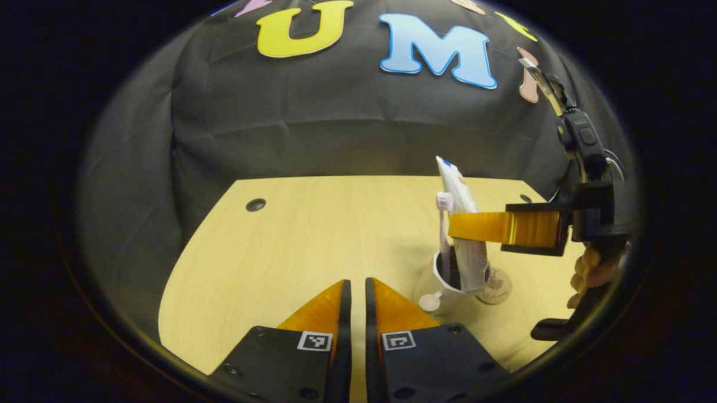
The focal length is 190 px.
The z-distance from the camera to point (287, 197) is 50.0 cm.
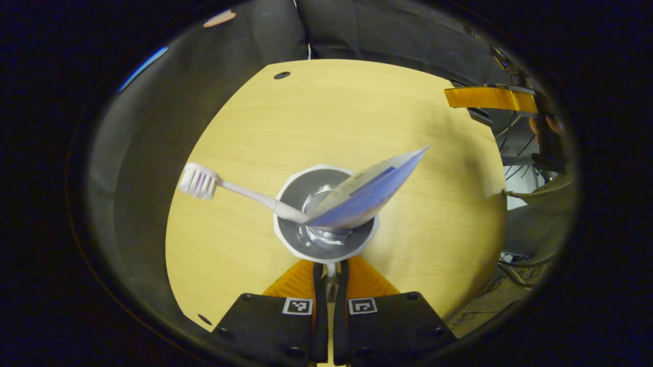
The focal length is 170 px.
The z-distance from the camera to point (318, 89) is 32.6 cm.
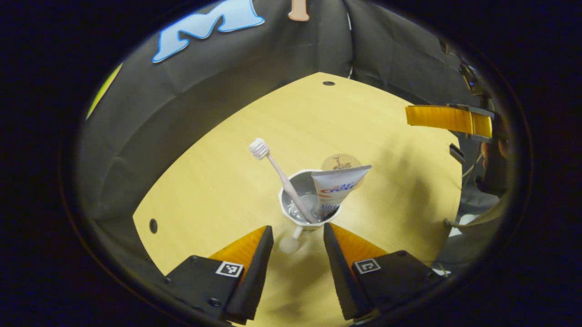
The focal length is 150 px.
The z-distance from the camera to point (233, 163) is 35.4 cm.
